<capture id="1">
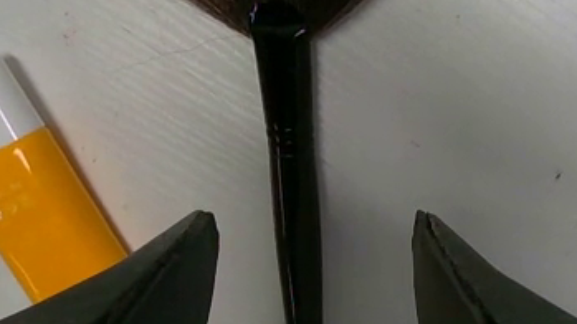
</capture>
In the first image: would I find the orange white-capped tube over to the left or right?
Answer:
left
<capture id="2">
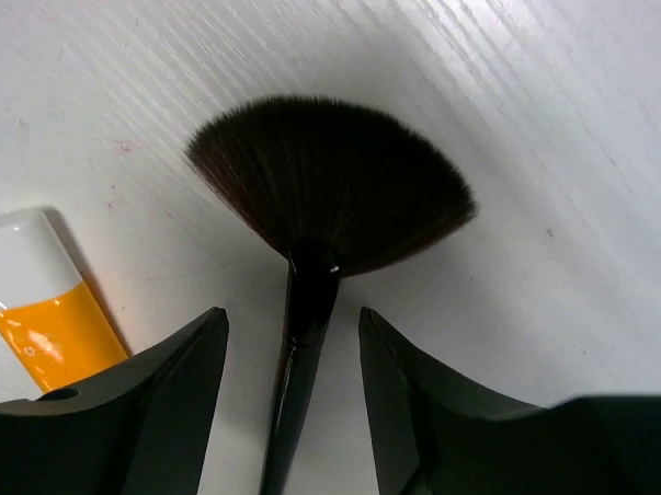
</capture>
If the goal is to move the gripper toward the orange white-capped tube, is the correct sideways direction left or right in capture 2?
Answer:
left
